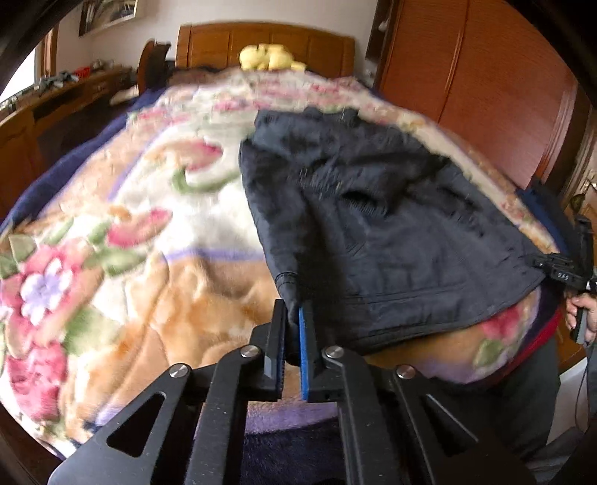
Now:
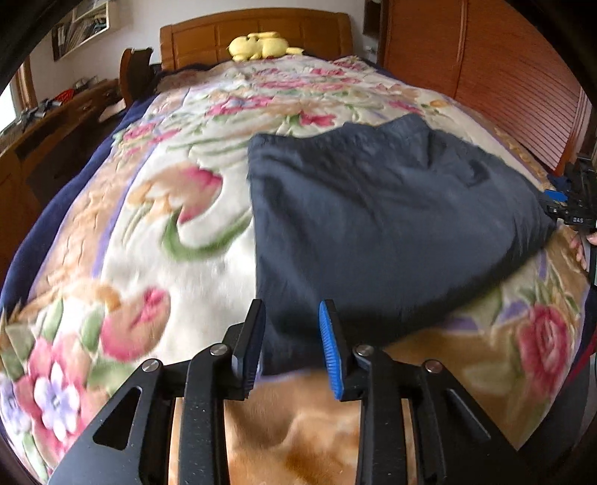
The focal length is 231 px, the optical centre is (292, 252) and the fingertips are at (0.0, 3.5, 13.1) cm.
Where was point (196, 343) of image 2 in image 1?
[188, 235]
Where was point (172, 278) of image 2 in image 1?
[176, 202]
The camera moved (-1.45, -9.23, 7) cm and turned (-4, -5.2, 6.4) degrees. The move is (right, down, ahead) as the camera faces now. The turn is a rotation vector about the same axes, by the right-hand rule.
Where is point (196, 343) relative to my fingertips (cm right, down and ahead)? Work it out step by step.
In image 1: (188, 235)
Lens distortion: too large to triangulate
Depth by eye: about 15.8 cm
Right of the camera: about -7.5 cm
Down from the camera: about 7.1 cm
From the fingertips = (right, down, depth) - fingertips = (-7.5, 7.1, 15.8) - (0.0, 3.5, 13.1) = (-7.5, 3.6, 2.7) cm
Between the fingers? no
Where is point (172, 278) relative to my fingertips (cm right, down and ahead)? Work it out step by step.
In image 1: (176, 202)
Lens distortion: too large to triangulate
Depth by eye: about 20.0 cm
Right of the camera: about -11.5 cm
Down from the camera: about 2.5 cm
From the fingertips = (right, down, depth) - fingertips = (-11.5, 2.5, 20.0) - (0.0, 3.5, 13.1) = (-11.5, -1.0, 6.9) cm
Between the fingers? no
